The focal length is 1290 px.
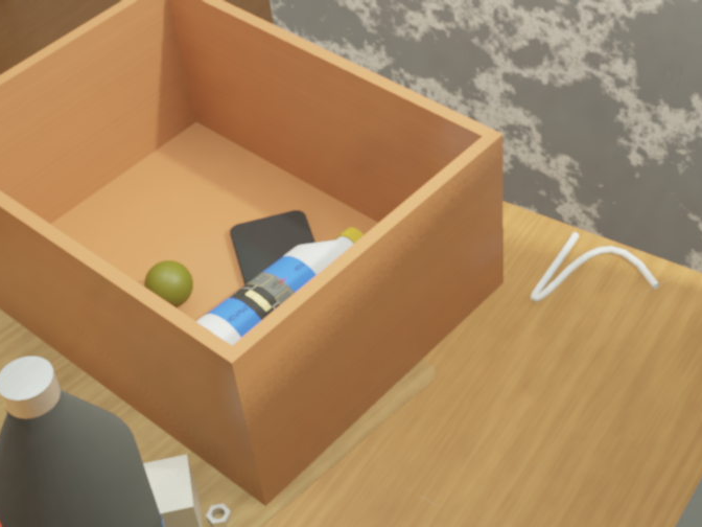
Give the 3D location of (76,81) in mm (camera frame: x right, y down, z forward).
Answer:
(-251, -167, 1186)

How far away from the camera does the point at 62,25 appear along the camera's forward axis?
286.5cm

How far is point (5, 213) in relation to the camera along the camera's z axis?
101.0 cm

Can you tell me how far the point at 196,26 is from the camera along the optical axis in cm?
122.2

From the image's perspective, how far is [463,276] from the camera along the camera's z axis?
3.523 feet

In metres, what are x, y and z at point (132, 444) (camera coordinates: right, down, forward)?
(-0.126, 0.105, 0.748)

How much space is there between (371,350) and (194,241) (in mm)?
269

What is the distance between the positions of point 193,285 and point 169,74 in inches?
9.26

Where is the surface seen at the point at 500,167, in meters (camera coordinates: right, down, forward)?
(0.122, -0.078, 1.040)

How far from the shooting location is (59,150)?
120.7cm

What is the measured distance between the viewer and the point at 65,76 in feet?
3.850

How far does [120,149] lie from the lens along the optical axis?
126.7 centimetres

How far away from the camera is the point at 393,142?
43.67 inches

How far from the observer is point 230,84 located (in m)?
1.241

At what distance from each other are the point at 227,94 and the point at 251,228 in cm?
14.6

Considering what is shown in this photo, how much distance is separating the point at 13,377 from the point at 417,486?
0.396 meters

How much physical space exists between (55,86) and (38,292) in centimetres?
21.0

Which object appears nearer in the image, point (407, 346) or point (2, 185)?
point (407, 346)

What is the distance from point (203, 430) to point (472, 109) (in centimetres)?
60.6
